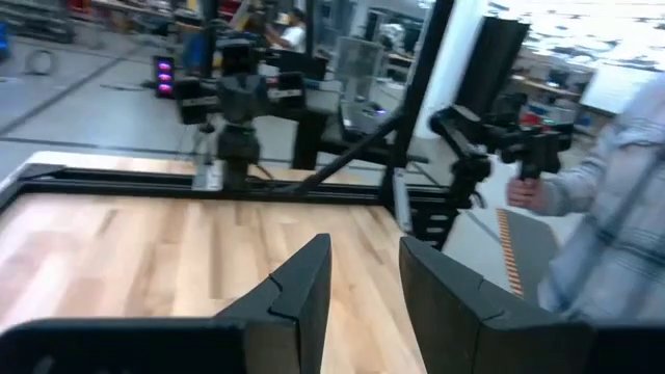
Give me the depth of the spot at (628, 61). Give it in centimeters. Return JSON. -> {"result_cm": 336}
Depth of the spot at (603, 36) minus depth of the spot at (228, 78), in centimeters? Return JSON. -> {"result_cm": 297}
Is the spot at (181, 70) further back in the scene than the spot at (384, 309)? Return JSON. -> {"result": true}
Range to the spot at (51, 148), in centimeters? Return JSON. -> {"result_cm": 246}
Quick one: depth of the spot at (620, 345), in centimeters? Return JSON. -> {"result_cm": 4}
